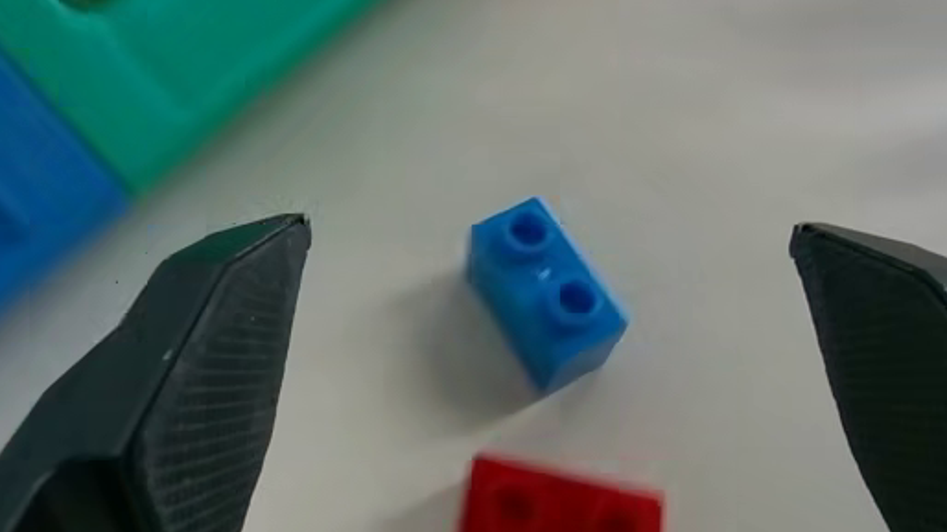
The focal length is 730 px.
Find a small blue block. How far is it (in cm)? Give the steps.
Position in the image: (564, 323)
Edges: (495, 216), (593, 370)
Size in pixels = √((593 - 495)² + (370 - 216)²) = 183 px
Real size ≈ 3.6 cm
Distance from the camera = focal length × real size / size in pixels = 730 × 3.6 / 183 = 14.4 cm
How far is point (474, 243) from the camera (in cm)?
14.9
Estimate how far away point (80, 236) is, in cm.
12.2
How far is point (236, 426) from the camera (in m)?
0.074
